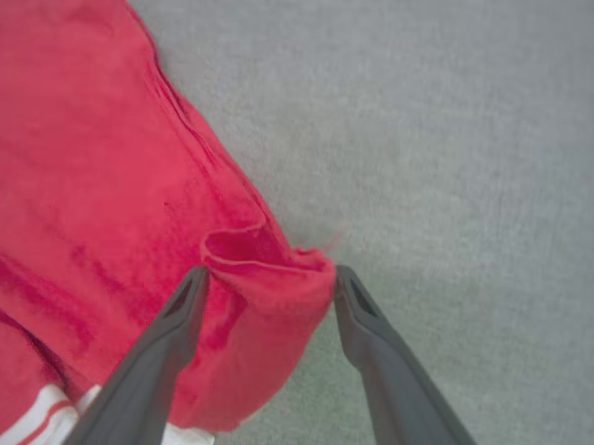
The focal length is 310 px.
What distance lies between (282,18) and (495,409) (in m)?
0.247

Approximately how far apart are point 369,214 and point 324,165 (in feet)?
0.118

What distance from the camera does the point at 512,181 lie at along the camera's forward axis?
0.580 ft

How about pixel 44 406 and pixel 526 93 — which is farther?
pixel 526 93

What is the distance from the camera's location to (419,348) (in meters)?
0.157

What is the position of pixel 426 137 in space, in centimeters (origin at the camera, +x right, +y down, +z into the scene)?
(7.2, -4.7, 17.9)

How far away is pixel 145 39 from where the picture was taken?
17.4 centimetres

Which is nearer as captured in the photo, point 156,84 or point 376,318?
point 376,318

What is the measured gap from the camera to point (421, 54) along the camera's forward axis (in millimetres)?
193

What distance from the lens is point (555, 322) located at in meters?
0.162

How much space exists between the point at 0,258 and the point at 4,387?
0.062 meters

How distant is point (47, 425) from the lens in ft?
0.395

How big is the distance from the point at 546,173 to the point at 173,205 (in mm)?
202

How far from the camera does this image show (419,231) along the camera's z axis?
167 mm

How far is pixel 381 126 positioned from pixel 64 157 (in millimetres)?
180

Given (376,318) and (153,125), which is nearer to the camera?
(376,318)

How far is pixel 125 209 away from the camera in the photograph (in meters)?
0.153

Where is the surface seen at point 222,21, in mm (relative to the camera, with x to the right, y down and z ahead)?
(-48, -132, 194)

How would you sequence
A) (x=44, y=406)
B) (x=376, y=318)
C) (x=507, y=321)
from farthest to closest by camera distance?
(x=507, y=321) > (x=44, y=406) > (x=376, y=318)

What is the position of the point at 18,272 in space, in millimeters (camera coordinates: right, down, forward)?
(-140, 25, 138)

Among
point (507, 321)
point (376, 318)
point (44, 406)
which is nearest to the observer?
point (376, 318)

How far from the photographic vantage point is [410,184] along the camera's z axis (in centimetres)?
17.3

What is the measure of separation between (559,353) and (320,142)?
0.158 m
